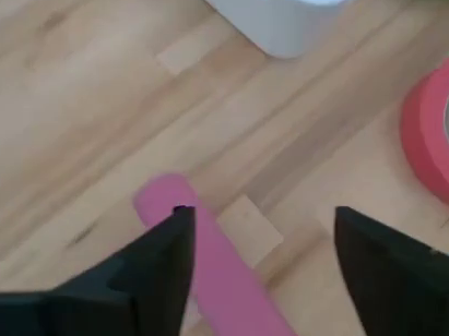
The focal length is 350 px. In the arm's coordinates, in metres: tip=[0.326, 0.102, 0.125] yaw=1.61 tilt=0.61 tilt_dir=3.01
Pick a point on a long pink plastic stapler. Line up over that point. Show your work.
Long pink plastic stapler: pixel (211, 264)
Where the gripper would land: (227, 241)
Error right in the picture: about -0.015 m
Error up in the picture: about -0.014 m
Picture right, in the arm's axes = (cos(yaw), sin(yaw)) = (cos(1.61), sin(1.61)) = (-0.039, 0.999)
Picture up, in the arm's axes = (-sin(yaw), cos(yaw)) = (-0.999, -0.039)
Move = error right * picture right + error up * picture up = -0.015 * (-0.039, 0.999) + (-0.014) * (-0.999, -0.039) = (0.015, -0.014) m
Target = tip + move = (0.326, 0.102) + (0.015, -0.014) = (0.341, 0.088) m
Distance to move = sqrt(0.015^2 + (-0.014)^2) = 0.021 m
Lined up before the move (within 0.02 m)? 0.021 >= 0.02, so no
